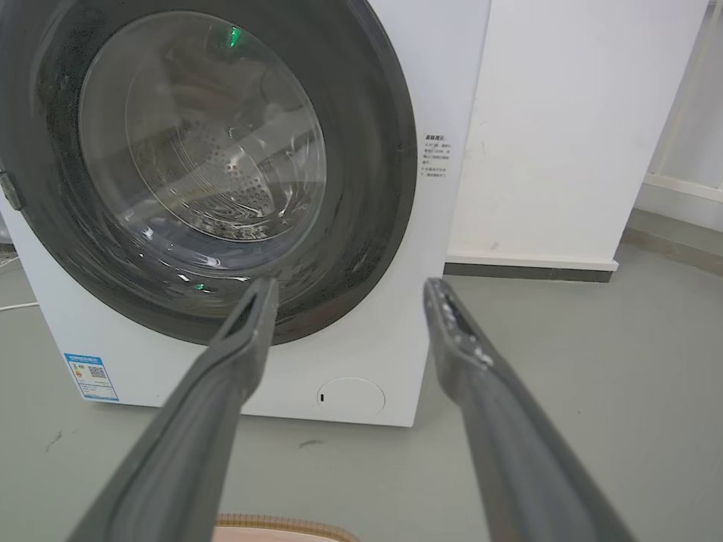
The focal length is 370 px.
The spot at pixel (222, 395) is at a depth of 8 cm.
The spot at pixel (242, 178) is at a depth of 49 cm.
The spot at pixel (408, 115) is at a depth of 35 cm.
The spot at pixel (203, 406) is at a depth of 7 cm.
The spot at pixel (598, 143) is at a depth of 99 cm.
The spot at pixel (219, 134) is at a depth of 46 cm.
